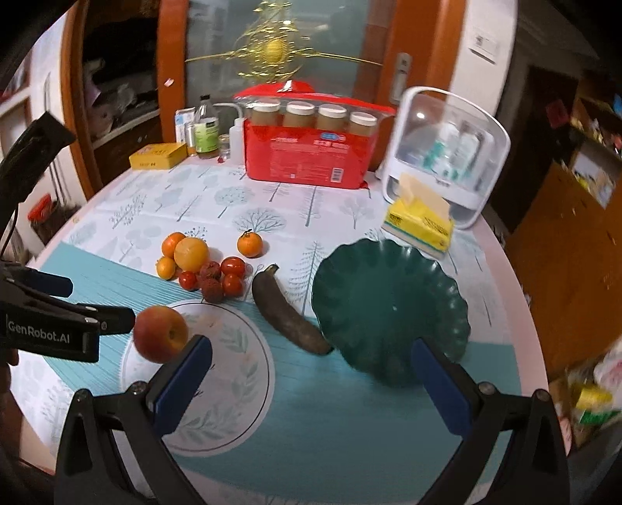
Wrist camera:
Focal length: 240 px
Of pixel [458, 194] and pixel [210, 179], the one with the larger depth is pixel [210, 179].
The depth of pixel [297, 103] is 39.5 cm.
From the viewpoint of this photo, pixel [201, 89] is 53.5 cm away.
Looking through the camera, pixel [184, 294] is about 30.1 cm away.
